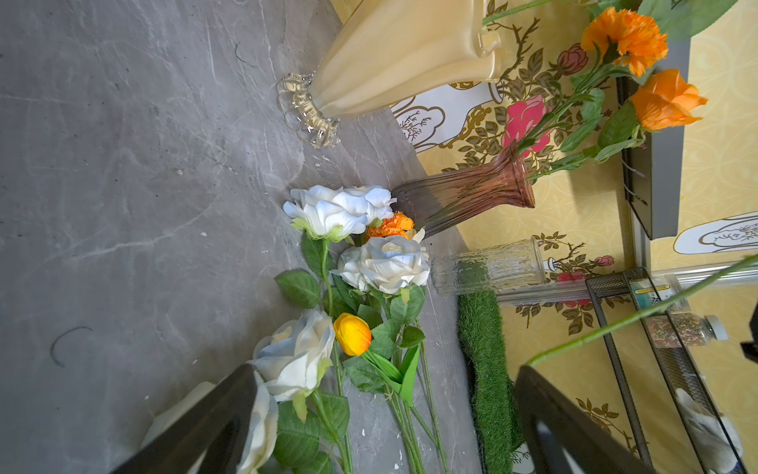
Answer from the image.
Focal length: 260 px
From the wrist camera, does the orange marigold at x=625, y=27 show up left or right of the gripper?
right
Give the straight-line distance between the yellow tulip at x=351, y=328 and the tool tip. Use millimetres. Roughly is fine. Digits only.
182
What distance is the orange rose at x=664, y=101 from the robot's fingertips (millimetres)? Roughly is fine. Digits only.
444
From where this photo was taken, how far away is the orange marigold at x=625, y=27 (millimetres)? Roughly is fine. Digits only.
252
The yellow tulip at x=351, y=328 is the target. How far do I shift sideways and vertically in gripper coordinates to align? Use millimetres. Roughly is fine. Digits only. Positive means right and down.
-30, 117
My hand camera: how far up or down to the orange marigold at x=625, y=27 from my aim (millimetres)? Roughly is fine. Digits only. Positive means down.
-136
